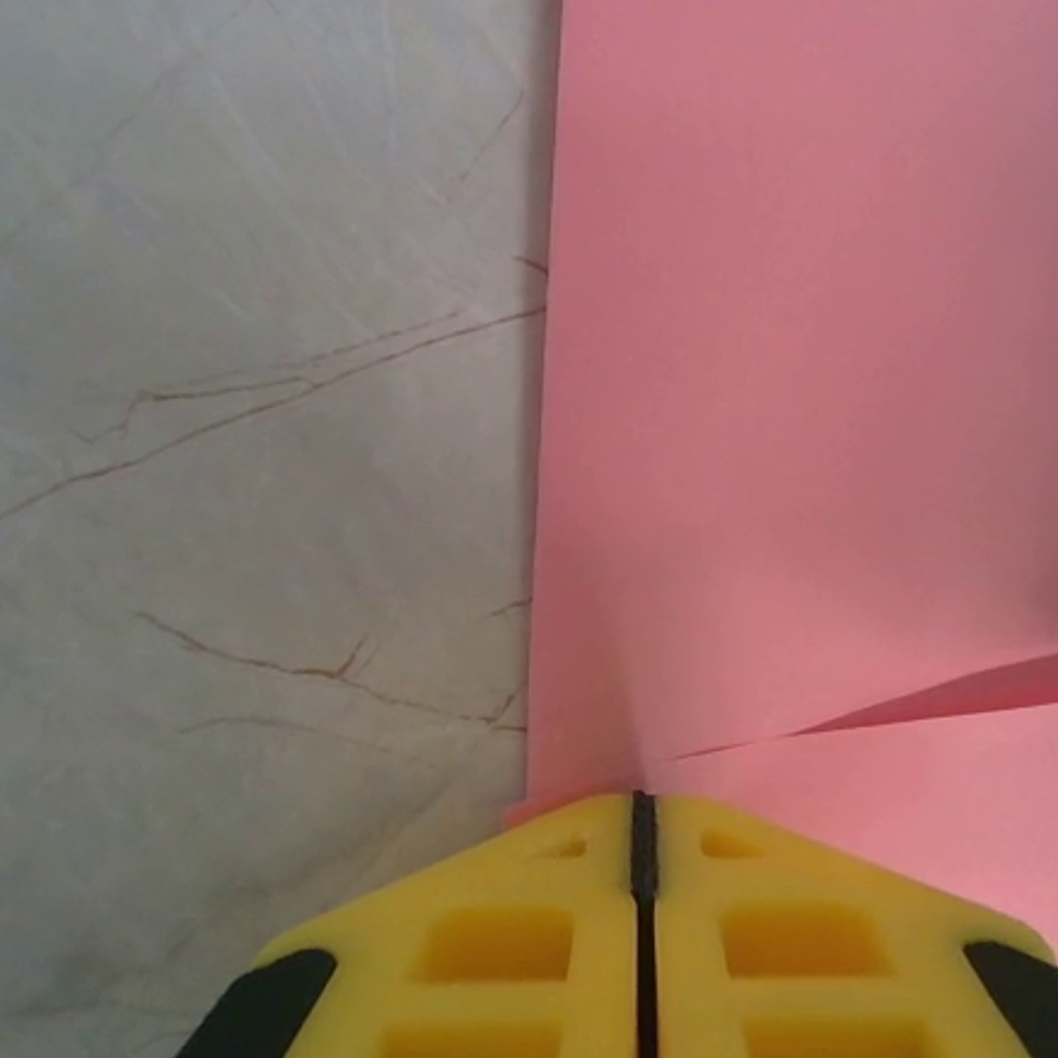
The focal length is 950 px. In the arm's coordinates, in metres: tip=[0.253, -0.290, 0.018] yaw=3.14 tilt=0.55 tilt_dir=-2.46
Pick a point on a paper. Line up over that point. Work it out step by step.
Paper: pixel (916, 182)
Going straight down, the gripper lands at: (636, 839)
Error right in the picture ≈ 0.031 m
Error up in the picture ≈ 0.065 m
Picture right, in the arm's axes = (cos(yaw), sin(yaw)) = (cos(3.14), sin(3.14)) = (-1.000, 0.002)
Picture up, in the arm's axes = (-sin(yaw), cos(yaw)) = (-0.002, -1.000)
Move = error right * picture right + error up * picture up = 0.031 * (-1.000, 0.002) + 0.065 * (-0.002, -1.000) = (-0.031, -0.065) m
Target = tip + move = (0.253, -0.290) + (-0.031, -0.065) = (0.222, -0.355) m
Length of the move = sqrt((-0.031)^2 + (-0.065)^2) = 0.072 m
Lined up before the move (within 0.02 m)? 0.072 >= 0.02, so no
